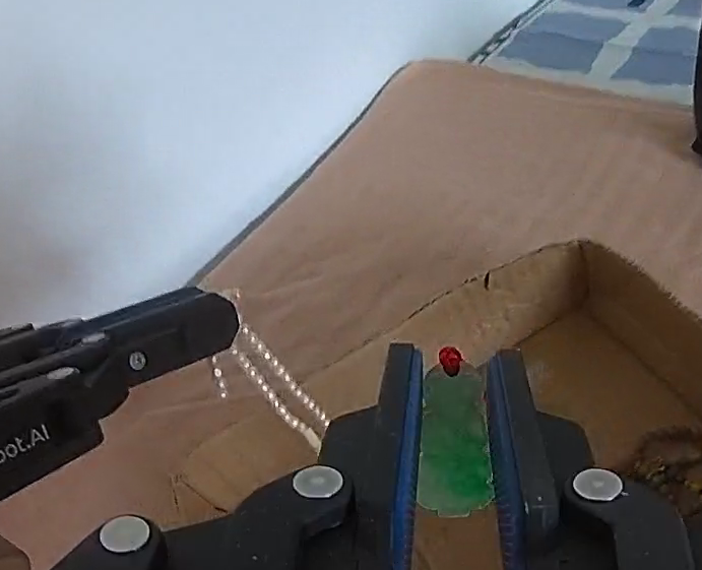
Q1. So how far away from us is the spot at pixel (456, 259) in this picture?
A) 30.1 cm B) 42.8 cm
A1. B

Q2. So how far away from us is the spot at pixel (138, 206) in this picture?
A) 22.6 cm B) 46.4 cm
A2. B

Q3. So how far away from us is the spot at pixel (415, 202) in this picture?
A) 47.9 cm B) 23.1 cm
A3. A

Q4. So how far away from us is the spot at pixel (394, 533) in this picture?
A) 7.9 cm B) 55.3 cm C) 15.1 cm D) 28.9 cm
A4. A

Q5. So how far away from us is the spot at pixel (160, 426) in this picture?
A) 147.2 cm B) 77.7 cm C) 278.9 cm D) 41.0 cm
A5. D

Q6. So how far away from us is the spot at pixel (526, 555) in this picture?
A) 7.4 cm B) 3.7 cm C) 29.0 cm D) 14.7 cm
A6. A

